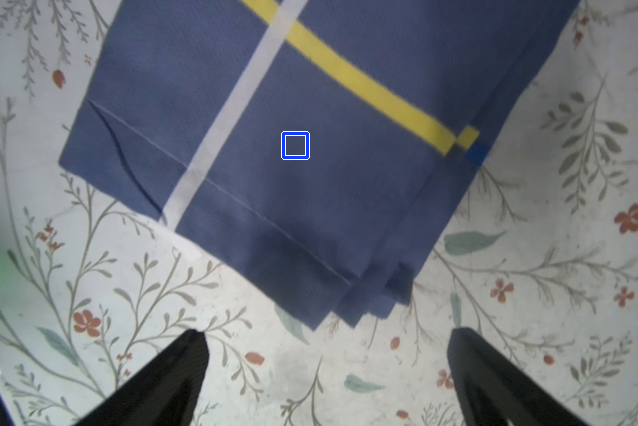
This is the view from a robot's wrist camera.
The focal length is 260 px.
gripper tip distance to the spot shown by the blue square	7.5 cm.
